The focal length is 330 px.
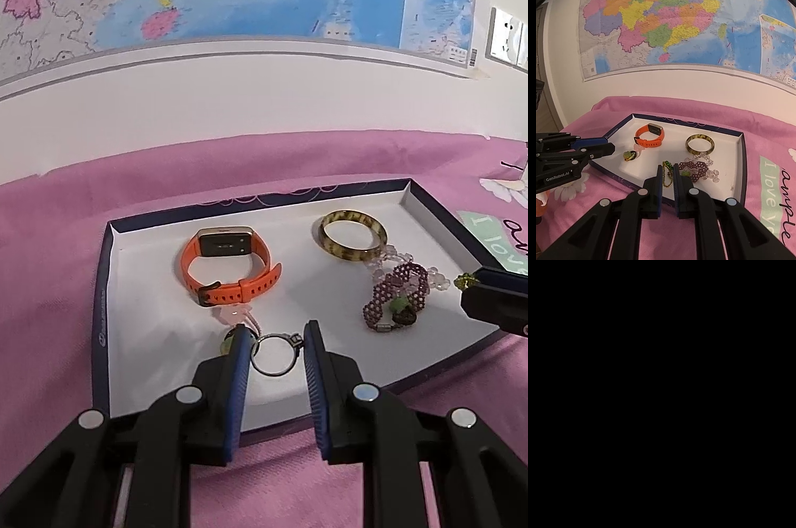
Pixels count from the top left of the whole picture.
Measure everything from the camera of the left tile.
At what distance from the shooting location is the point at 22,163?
27.7 cm

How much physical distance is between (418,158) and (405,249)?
7.91 inches

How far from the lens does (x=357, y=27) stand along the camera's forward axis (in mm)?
284

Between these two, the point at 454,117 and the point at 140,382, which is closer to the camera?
the point at 140,382

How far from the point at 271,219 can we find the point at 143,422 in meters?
0.235

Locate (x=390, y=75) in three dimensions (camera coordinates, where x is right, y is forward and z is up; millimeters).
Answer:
(157, 334, 234)

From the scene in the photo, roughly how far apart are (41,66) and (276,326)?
32.9 centimetres

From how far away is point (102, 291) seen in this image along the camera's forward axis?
0.661 ft

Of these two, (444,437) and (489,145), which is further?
(489,145)

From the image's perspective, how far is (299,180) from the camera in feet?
1.011

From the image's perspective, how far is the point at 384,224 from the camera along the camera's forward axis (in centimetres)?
29.8

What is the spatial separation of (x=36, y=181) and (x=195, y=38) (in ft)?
0.741

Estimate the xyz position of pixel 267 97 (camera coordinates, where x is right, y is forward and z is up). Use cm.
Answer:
(0.2, 32.2, 18.1)

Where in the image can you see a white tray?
(166, 384)

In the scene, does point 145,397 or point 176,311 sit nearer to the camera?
point 145,397

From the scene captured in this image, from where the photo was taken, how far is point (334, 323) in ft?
0.710

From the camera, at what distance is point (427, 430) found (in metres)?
0.069

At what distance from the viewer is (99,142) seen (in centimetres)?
29.8

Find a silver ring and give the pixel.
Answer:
[273, 355]
